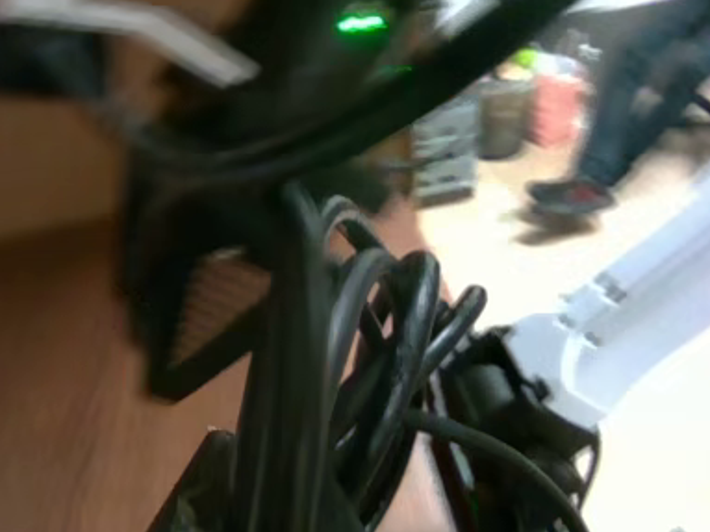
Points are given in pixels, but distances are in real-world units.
Euclidean the spot at pixel <486, 139>–the spot at pixel <620, 234>: 0.66 m
more distant: the spot at pixel <382, 71> or the spot at pixel <486, 139>: the spot at pixel <486, 139>
line length the spot at pixel <538, 236> to the spot at pixel <382, 71>: 1.92 m
depth to the spot at pixel <447, 251>: 2.02 m
depth of the spot at pixel <618, 225>: 2.03 m
camera-to-spot at pixel <692, 19> distance: 1.92 m
